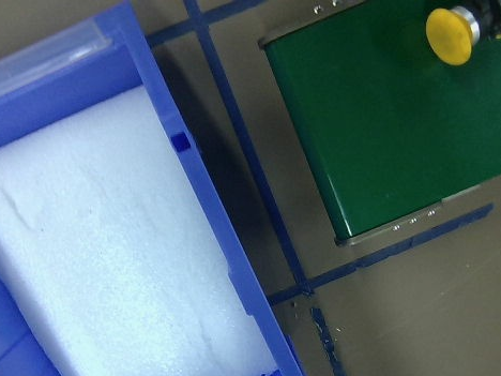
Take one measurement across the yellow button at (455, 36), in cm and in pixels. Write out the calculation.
Physical size ≈ 2.9 cm
Opposite edges: (427, 36), (472, 36)
Size in the image = 472 - 427 = 45 px
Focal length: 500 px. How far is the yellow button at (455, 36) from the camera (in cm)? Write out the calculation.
Distance from the camera = focal length * physical size / size in the image = 500 * 2.9 / 45 = 32.2 cm
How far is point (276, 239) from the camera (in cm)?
42.9
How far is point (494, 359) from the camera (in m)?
0.48
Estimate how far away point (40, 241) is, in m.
0.38
